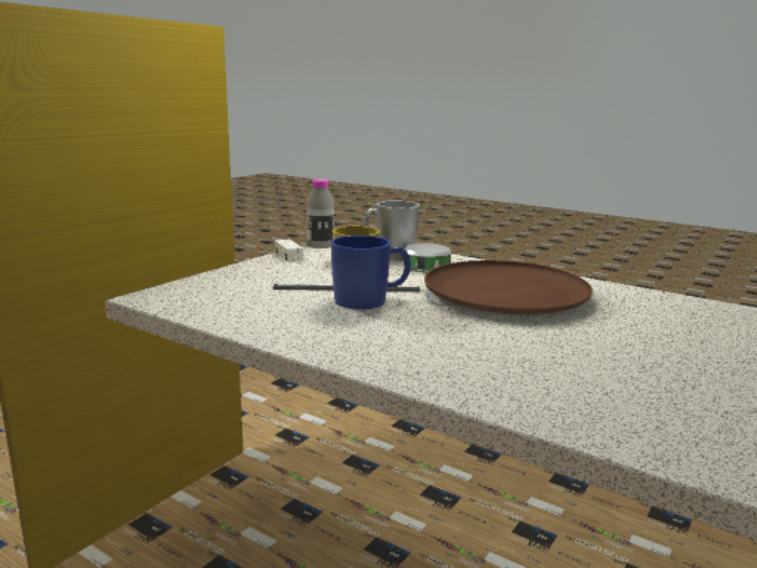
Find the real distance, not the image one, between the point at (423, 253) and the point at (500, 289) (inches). 6 in
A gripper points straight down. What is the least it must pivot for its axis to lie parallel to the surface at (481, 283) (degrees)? 90°
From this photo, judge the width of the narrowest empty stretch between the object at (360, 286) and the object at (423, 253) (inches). 5 in
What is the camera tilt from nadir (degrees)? 73°
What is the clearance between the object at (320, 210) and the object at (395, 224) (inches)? 3 in
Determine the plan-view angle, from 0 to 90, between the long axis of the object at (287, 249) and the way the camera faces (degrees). 27°
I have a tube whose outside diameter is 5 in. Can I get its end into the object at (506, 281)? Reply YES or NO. YES
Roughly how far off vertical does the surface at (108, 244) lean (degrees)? 0°
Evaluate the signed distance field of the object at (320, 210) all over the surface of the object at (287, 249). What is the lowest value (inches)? 2 in
